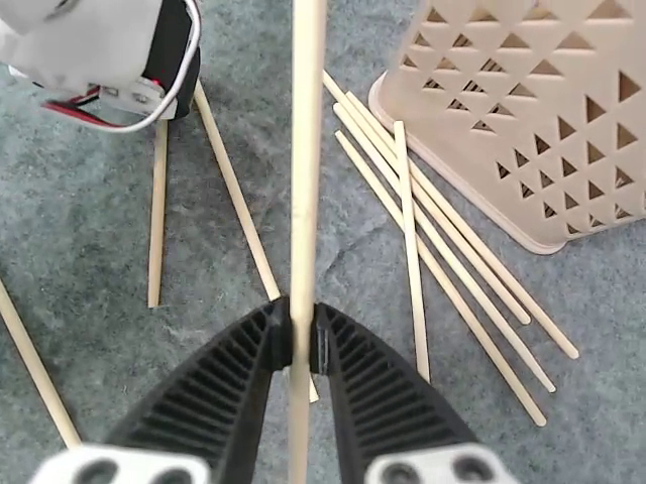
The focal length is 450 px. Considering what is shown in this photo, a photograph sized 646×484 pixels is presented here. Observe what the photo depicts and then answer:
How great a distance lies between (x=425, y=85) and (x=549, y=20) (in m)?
0.07

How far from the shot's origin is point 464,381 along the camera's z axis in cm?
23.7

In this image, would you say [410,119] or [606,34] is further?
[410,119]

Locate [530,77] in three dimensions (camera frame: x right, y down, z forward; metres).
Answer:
(0.077, -0.064, 0.178)

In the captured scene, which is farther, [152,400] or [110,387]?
[110,387]

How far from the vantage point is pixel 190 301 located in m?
0.22

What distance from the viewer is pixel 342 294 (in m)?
0.23

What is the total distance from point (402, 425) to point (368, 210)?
0.554 feet

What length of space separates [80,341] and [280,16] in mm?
205

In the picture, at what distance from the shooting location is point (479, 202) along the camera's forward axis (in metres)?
0.26

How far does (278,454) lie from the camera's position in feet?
0.69

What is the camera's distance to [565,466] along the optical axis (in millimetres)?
236

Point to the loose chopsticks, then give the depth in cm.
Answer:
[453, 261], 24.8 cm

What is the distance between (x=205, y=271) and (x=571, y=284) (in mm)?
203

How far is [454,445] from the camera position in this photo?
0.08 meters

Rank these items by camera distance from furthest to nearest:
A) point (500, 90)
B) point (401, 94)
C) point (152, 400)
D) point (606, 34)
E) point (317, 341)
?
point (401, 94)
point (500, 90)
point (606, 34)
point (317, 341)
point (152, 400)

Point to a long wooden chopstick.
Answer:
(308, 121)

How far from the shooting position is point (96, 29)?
0.487 feet

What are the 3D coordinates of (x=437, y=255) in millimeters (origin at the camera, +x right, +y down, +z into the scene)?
(57, 7, 250)
